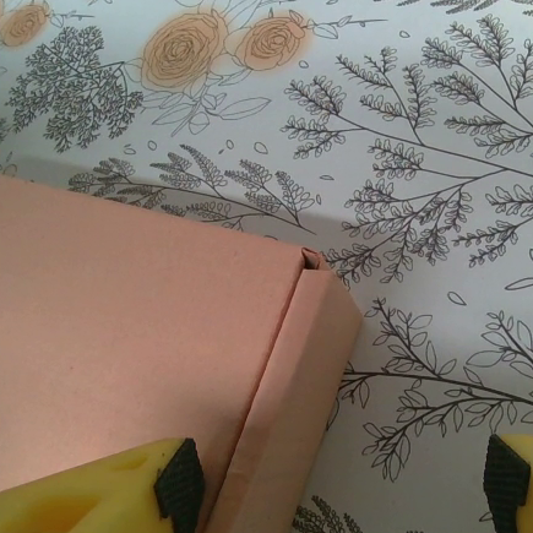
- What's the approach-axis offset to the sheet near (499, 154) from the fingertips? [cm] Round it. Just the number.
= 7
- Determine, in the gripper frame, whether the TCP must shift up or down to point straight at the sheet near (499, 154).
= up
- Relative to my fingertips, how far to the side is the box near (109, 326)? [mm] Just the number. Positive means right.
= -53
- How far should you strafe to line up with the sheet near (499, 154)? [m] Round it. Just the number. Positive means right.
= 0.05
